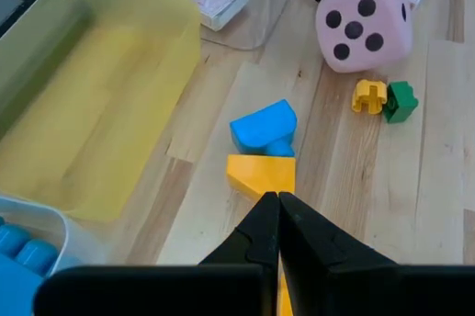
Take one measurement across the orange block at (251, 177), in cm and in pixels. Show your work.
Real size ≈ 6.1 cm
Edges: (227, 176), (295, 179)
Size in the image = √((295 − 227)² + (179 − 176)²) = 68 px
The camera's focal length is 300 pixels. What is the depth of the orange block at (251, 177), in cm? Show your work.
Depth = focal length × real size / size in the image = 300 × 6.1 / 68 = 26.9 cm
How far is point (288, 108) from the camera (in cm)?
30.2
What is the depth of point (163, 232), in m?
0.279
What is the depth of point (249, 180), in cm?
26.8
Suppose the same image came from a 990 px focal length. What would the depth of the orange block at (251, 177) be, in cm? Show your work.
Depth = focal length × real size / size in the image = 990 × 6.1 / 68 = 88.8 cm
